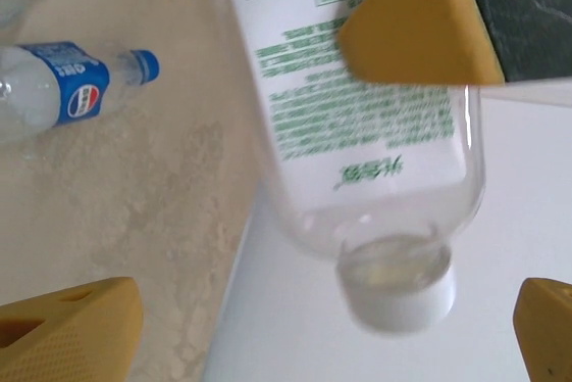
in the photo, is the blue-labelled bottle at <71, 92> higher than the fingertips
Yes.
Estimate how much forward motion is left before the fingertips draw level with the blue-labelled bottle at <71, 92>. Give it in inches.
7.6 in.
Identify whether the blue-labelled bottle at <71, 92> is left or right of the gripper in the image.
Left.
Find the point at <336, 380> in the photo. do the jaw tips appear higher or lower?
Higher.
